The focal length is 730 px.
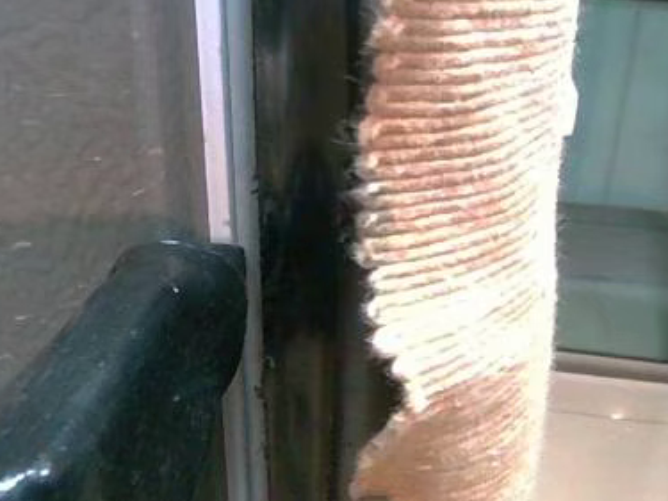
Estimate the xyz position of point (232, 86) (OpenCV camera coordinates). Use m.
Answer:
(-0.012, -0.019, 0.086)

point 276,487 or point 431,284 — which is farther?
point 276,487

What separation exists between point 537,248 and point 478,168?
16mm

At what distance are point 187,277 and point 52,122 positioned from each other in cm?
3.4

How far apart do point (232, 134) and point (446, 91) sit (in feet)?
0.098

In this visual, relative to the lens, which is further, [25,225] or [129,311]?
[25,225]

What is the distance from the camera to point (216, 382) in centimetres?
9.0

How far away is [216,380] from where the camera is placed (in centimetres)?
9.0

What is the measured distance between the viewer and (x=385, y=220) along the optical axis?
0.246 feet

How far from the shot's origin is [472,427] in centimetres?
8.8

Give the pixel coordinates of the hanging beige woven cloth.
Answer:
[469,114]

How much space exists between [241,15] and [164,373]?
0.040 meters

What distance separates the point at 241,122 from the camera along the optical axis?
88mm

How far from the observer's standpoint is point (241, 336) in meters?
0.097

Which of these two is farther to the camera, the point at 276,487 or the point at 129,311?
the point at 276,487

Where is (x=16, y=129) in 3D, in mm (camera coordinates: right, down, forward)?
(-43, -17, 102)

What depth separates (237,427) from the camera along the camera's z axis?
0.342 ft

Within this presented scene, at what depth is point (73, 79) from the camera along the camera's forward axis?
9.7 centimetres
